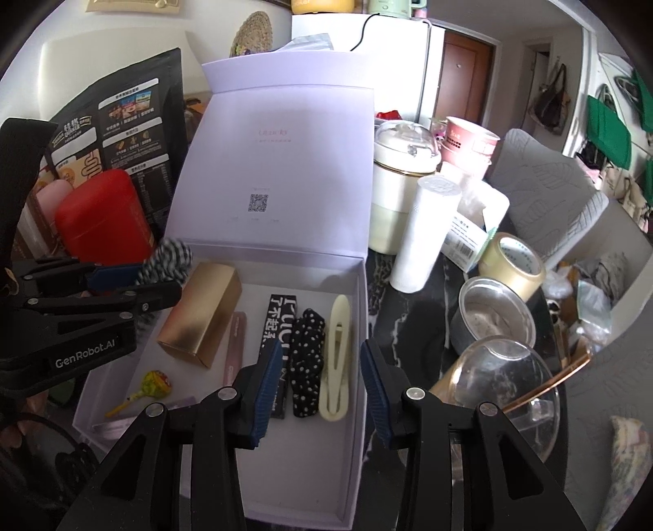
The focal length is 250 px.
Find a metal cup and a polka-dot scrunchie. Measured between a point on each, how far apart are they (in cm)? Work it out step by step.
Metal cup: at (498, 315), depth ≈ 23.4 cm
Polka-dot scrunchie: at (308, 360), depth ≈ 19.5 cm
Offset across the image ≈ 21.5 cm
Depth offset = 23.4 - 19.5 = 3.9 cm
Distance = √(offset across the image² + depth offset²) = √(21.5² + 3.9²) = 21.9 cm
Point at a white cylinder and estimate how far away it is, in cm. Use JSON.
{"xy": [425, 233], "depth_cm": 22.4}
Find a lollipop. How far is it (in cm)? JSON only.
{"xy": [157, 384], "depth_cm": 16.8}
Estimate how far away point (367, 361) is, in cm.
10.0
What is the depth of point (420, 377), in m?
0.213
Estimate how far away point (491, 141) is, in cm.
25.3
